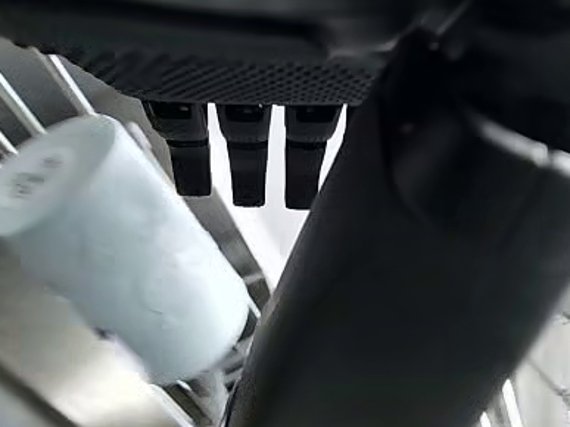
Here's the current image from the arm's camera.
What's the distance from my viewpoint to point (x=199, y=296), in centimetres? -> 20.2 centimetres
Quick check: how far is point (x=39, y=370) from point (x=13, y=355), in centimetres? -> 0.6 centimetres
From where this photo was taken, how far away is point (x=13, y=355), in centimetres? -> 8.6 centimetres
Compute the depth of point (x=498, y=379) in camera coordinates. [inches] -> 2.2 inches
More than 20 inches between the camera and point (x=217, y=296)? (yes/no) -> no
